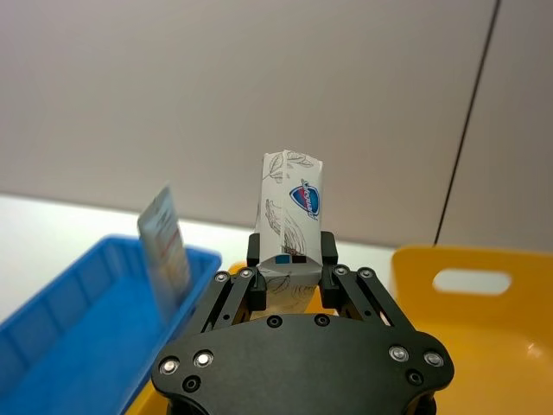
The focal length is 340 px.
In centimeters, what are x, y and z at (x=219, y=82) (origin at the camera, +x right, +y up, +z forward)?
(-7.7, 16.1, 44.2)

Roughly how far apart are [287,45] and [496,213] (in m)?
0.368

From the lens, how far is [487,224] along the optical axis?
487mm

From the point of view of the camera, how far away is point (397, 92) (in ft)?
1.338

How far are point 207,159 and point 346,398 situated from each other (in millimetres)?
449

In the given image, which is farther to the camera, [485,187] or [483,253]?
[485,187]

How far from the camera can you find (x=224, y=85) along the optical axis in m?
0.443

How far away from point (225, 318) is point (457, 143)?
407 mm

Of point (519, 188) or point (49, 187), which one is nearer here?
point (519, 188)

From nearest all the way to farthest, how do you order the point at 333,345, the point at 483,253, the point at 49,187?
the point at 333,345 → the point at 483,253 → the point at 49,187

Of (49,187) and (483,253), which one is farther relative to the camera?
(49,187)

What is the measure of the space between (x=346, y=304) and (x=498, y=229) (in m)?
0.446

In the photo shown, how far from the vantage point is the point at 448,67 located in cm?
38.4

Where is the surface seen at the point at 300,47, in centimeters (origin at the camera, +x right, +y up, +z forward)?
(2.6, 18.8, 40.2)

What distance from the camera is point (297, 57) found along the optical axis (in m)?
0.408

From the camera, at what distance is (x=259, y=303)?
5.94 inches

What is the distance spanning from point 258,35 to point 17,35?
0.347 meters

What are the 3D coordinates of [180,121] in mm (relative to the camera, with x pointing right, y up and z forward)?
(-140, 121, 483)

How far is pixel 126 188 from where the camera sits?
57.4cm

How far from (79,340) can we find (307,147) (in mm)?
365

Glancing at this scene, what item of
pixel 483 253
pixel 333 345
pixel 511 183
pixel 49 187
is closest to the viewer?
pixel 333 345

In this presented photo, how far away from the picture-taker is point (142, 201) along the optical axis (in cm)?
59.1

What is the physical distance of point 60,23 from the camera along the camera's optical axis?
1.475 ft
